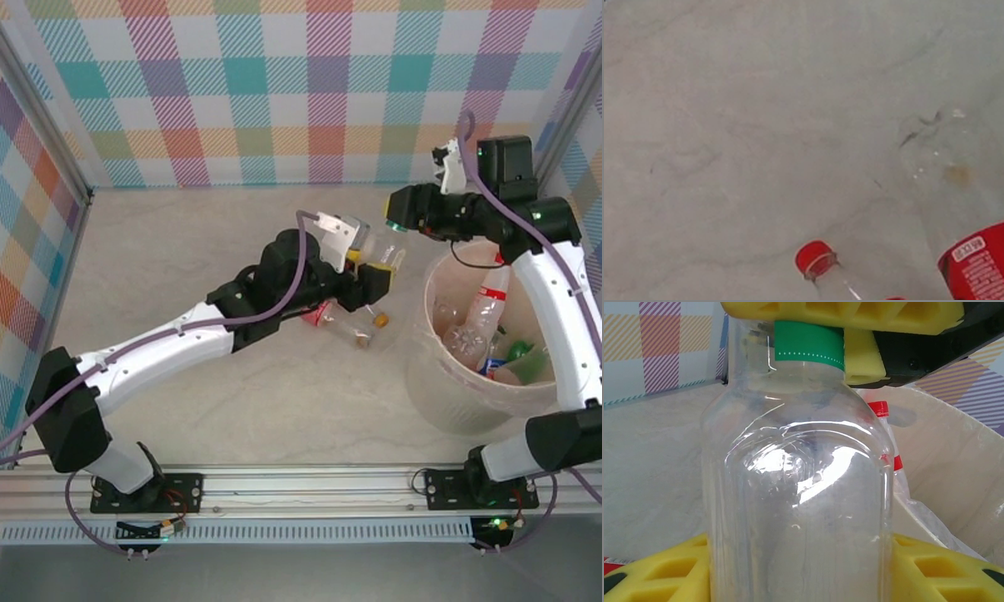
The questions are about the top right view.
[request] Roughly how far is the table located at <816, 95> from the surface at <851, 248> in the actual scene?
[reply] 15.9 cm
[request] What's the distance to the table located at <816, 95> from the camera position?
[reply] 57.2 cm
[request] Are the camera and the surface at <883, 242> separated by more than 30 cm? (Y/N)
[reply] Y
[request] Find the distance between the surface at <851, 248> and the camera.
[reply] 49.0 cm
